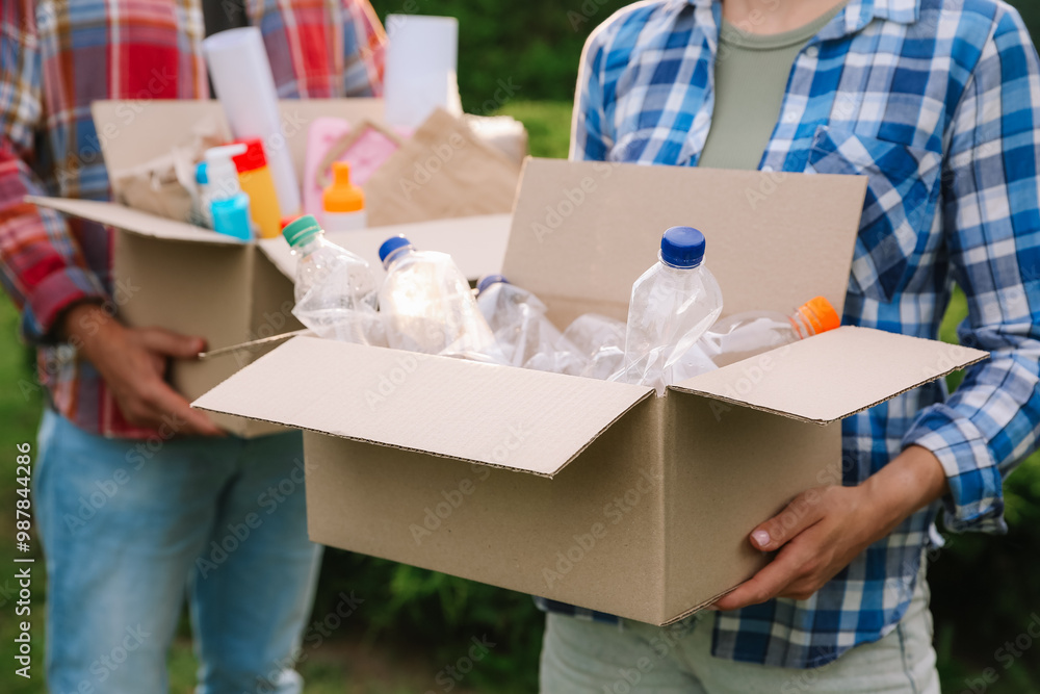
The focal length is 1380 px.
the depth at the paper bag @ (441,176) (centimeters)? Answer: 139.8 centimetres.
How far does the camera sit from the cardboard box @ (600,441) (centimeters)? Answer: 90.1 centimetres.
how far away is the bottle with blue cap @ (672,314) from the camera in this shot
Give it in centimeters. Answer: 94.3 centimetres.
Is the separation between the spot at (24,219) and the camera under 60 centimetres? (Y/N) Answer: N.
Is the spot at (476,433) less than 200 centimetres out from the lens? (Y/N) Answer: Y.
